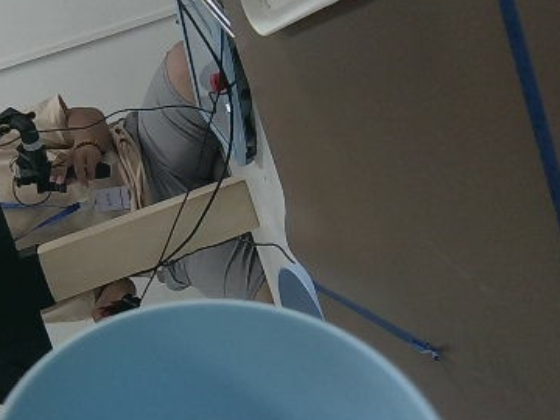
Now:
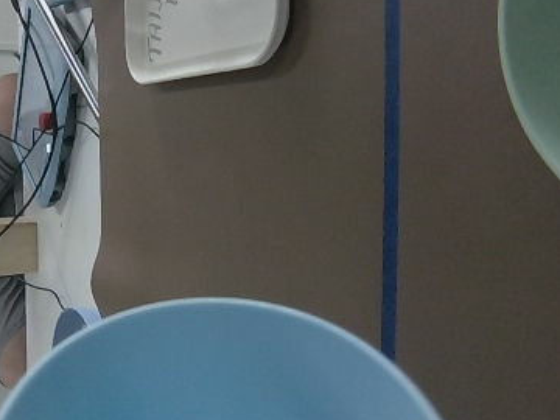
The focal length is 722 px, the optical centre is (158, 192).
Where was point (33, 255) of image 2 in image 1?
[251, 213]
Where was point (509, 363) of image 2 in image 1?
out of view
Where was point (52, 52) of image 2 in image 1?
[203, 11]
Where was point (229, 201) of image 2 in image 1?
[381, 139]
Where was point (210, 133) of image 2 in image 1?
[342, 70]
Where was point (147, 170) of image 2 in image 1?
[300, 120]
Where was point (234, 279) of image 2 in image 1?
[409, 221]
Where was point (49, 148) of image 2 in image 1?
[228, 108]
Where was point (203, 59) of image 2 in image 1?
out of view
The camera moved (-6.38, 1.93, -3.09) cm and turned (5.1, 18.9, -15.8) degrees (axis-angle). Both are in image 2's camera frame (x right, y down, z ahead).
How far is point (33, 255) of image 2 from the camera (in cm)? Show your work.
In image 1: (251, 213)
Lens distortion: small
Corrected for the turn = (251, 213) rotated by (-5.1, -18.9, 15.8) degrees = (-6, 270)
Parallax in x = -6 - 33 = -39 px
Pixels from centre = -6 - 158 = -164 px
Depth = (focal length × move right - pixels from centre × move ahead) / parallax = (722 × (-6.38) - (-164) × (-3.09)) / (-39) = (-4606.36 - 506.76) / (-39) = -5113.12 / (-39) = 131.1 cm
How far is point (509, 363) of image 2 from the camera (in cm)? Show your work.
In image 1: out of view, so can't triangulate
Depth ≈ 30.4 cm
